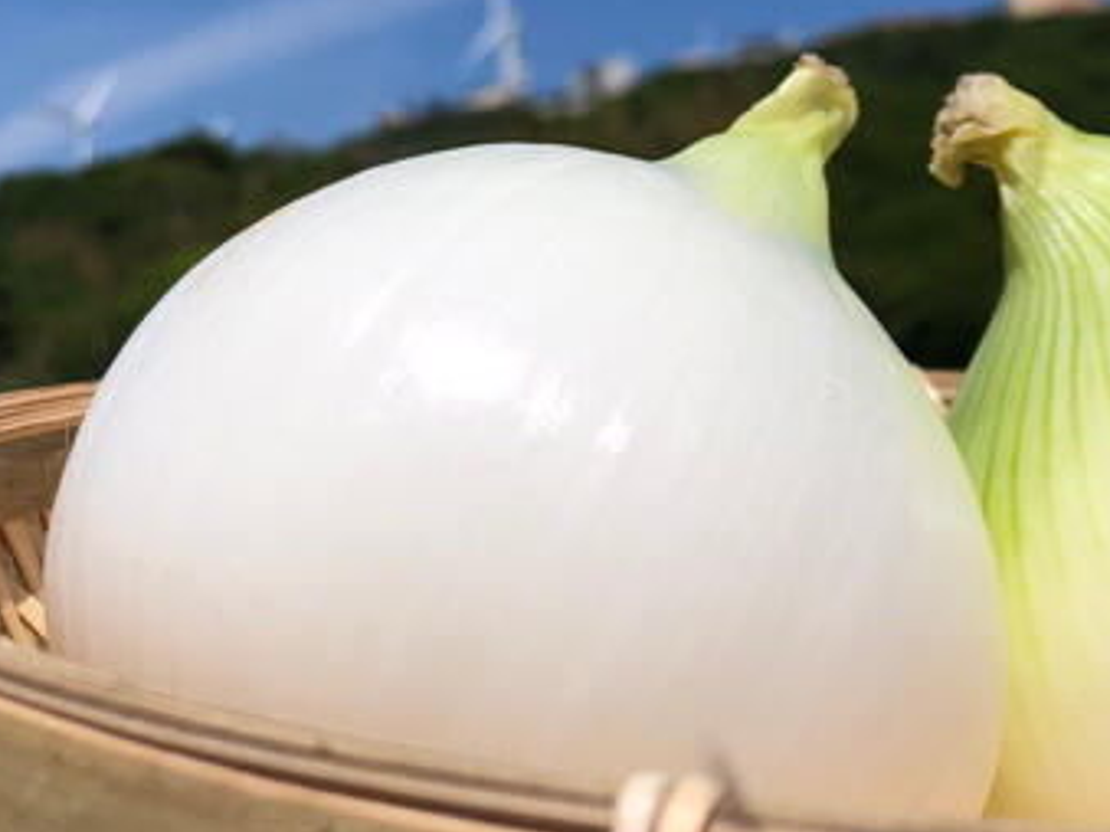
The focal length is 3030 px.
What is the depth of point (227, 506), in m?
0.30
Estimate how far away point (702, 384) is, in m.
0.30
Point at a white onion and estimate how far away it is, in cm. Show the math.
Location: (551, 483)
Opposite edges: (86, 424), (983, 542)
Apparent span = √((983 − 86)² + (542 − 424)²) = 905 px
Real span ≈ 9.0 cm
Distance from the camera = focal length × real span / apparent span = 3030 × 9.0 / 905 = 30.1 cm
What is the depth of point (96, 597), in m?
0.32
